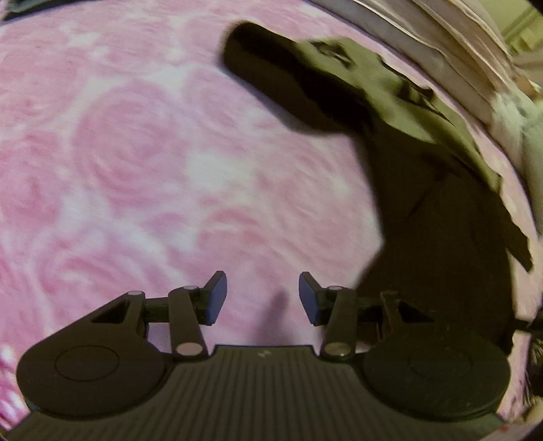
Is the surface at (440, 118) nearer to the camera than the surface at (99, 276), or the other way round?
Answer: The surface at (99, 276), it seems.
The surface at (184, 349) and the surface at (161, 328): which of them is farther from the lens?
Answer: The surface at (161, 328) is more distant.
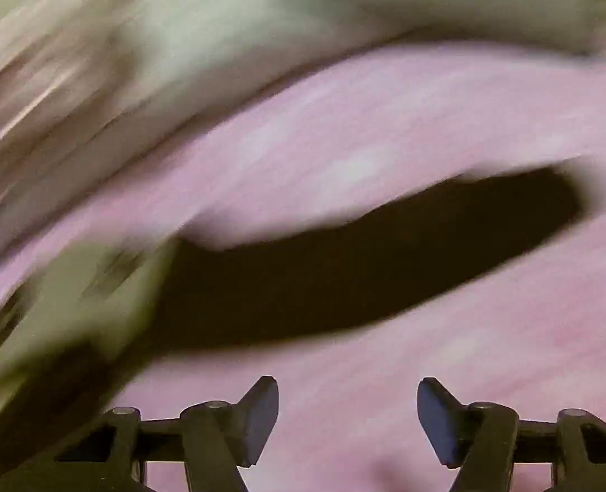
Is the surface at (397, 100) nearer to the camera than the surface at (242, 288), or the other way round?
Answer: The surface at (242, 288), it seems.
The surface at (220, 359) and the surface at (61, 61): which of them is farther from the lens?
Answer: The surface at (61, 61) is more distant.
